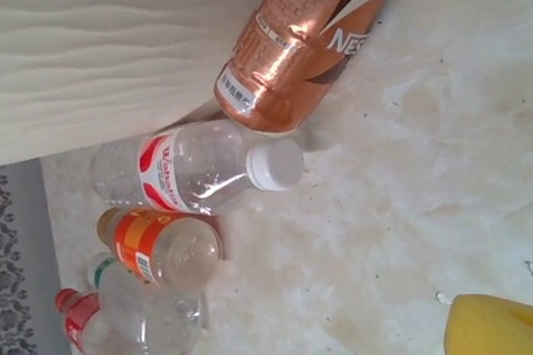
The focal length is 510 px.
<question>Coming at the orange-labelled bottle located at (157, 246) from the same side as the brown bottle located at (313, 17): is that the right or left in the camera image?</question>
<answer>right</answer>
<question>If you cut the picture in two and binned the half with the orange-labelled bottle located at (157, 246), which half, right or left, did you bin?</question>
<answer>left</answer>
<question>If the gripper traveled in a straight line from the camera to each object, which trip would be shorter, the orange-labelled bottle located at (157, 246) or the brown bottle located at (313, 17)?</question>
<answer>the brown bottle</answer>
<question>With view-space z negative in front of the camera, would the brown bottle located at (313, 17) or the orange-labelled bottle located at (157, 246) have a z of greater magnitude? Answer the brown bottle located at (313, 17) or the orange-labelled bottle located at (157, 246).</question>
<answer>the orange-labelled bottle</answer>
